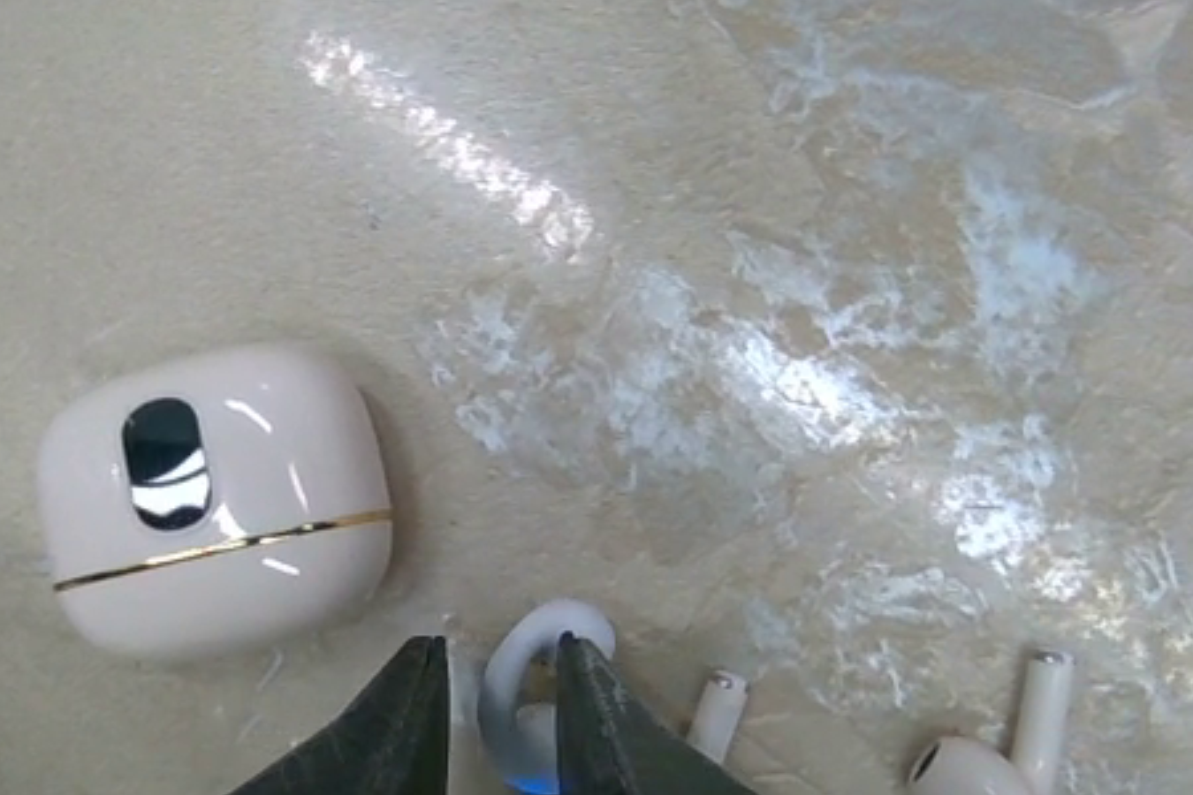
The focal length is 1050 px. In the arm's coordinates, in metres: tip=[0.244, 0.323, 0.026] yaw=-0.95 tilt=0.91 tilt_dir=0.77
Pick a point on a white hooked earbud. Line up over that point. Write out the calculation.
White hooked earbud: pixel (526, 682)
Where the gripper would land: (513, 653)
Error right in the image ≈ 0.002 m
Error up in the image ≈ -0.005 m
Image right, in the arm's axes = (cos(yaw), sin(yaw)) = (cos(-0.95), sin(-0.95)) = (0.582, -0.813)
Image up, in the arm's axes = (-sin(yaw), cos(yaw)) = (0.813, 0.582)
Move = error right × image right + error up × image up = 0.002 × (0.582, -0.813) + (-0.005) × (0.813, 0.582) = (-0.003, -0.005) m
Target = tip + move = (0.244, 0.323) + (-0.003, -0.005) = (0.241, 0.318) m
Length of the move = √((-0.003)² + (-0.005)²) = 0.006 m
Lined up already (within 0.02 m)? 0.006 < 0.02, so yes
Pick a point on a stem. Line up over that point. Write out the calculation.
Stem: pixel (717, 714)
Where the gripper would land: (513, 653)
Error right in the image ≈ 0.031 m
Error up in the image ≈ -0.009 m
Image right, in the arm's axes = (cos(yaw), sin(yaw)) = (cos(-0.95), sin(-0.95)) = (0.582, -0.813)
Image up, in the arm's axes = (-sin(yaw), cos(yaw)) = (0.813, 0.582)
Move = error right × image right + error up × image up = 0.031 × (0.582, -0.813) + (-0.009) × (0.813, 0.582) = (0.011, -0.030) m
Target = tip + move = (0.244, 0.323) + (0.011, -0.030) = (0.255, 0.293) m
Length of the move = √(0.011² + (-0.030)²) = 0.032 m
Lined up already (within 0.02 m)? 0.032 ≥ 0.02, so no
